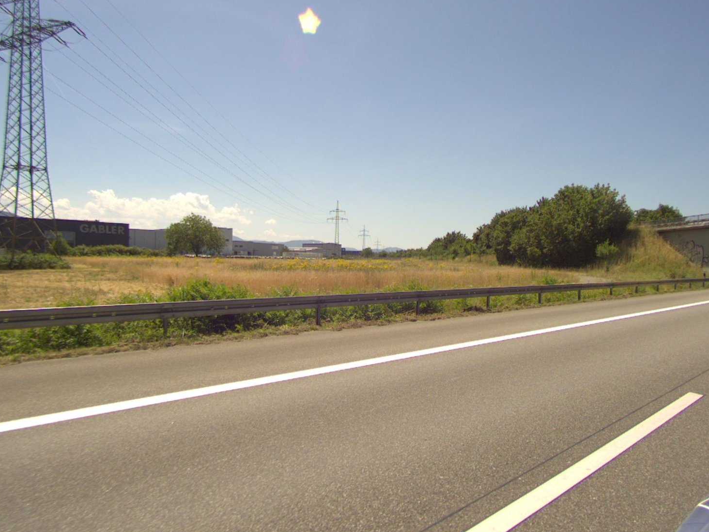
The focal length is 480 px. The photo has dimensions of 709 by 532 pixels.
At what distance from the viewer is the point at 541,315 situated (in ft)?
48.6

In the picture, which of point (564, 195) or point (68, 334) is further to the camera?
point (564, 195)

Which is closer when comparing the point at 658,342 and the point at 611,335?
the point at 658,342

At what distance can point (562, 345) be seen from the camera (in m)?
9.15

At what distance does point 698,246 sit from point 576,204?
15537mm

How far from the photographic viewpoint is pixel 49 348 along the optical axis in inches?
359

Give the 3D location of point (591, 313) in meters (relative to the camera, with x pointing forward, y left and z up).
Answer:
(15.24, -7.26, -1.41)

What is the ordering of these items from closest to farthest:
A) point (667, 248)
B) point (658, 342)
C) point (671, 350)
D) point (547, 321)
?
point (671, 350) → point (658, 342) → point (547, 321) → point (667, 248)

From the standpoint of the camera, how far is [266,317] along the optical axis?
44.7 ft

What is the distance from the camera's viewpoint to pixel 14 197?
48193 millimetres

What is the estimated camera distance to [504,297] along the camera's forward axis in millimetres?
21864

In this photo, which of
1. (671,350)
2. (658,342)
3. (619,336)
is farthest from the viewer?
(619,336)

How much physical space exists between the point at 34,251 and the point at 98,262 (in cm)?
646

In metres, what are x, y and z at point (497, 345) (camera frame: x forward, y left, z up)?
(9.08, -2.64, -1.42)

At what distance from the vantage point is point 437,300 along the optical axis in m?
17.9

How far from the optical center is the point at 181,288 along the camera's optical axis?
1260 cm

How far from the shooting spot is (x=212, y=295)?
1194 cm

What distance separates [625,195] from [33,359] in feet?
244

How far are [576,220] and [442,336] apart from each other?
63788mm

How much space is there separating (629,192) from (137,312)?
72.5m

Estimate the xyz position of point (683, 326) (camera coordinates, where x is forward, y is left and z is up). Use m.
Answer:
(11.98, -7.85, -1.40)

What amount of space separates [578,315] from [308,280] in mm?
10956
